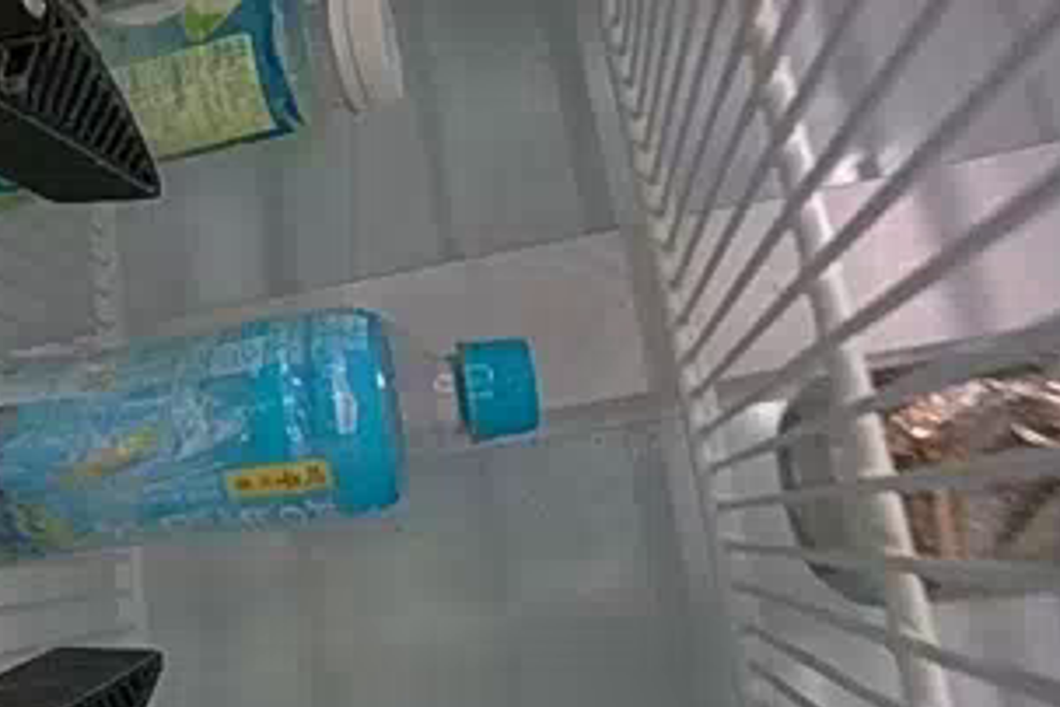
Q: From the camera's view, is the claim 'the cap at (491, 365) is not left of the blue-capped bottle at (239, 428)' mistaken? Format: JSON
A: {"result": "no"}
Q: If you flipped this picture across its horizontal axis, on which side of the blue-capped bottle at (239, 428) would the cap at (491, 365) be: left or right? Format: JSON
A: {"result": "right"}
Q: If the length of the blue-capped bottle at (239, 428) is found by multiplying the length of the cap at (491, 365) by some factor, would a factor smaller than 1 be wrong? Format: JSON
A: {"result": "yes"}
